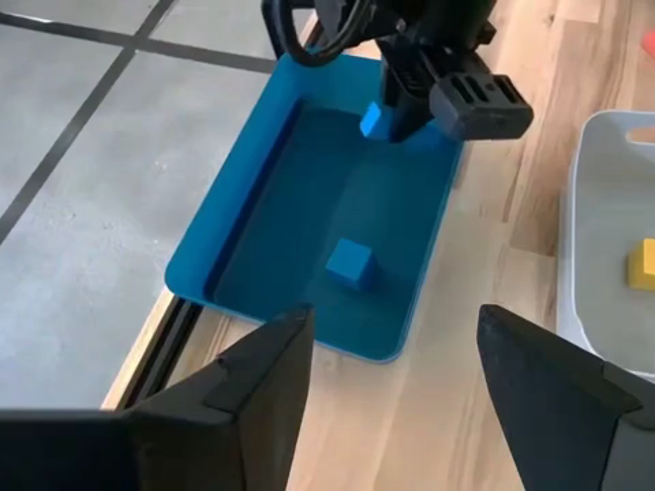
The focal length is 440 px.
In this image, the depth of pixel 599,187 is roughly 366 mm.
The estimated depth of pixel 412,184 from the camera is 406 mm.
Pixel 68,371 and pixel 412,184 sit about 1270 mm from each other.
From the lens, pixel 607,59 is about 430 mm away.
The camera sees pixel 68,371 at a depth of 1296 mm.
